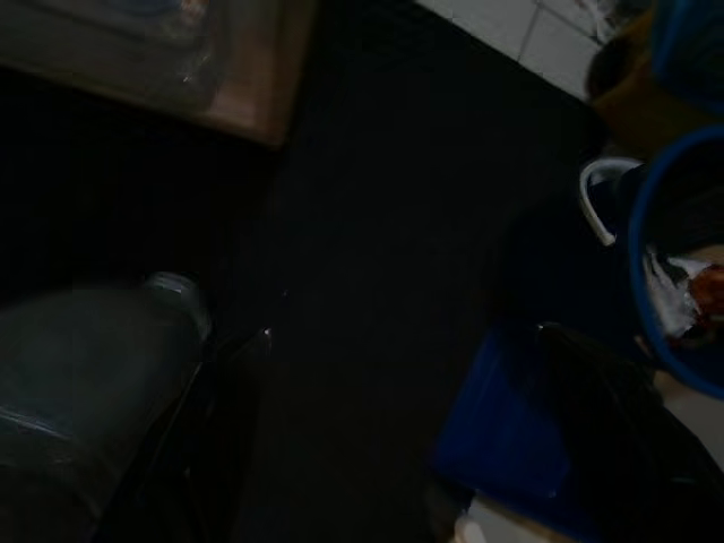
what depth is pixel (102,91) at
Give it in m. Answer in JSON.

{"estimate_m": 0.392}

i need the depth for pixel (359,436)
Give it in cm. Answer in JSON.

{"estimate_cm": 46.7}

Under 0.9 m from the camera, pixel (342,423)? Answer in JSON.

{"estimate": true}

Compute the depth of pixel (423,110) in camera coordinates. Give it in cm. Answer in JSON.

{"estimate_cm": 50.2}

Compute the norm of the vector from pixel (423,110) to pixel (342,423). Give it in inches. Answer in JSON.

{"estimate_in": 13.5}

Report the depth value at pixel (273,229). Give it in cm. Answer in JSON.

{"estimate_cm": 44.7}

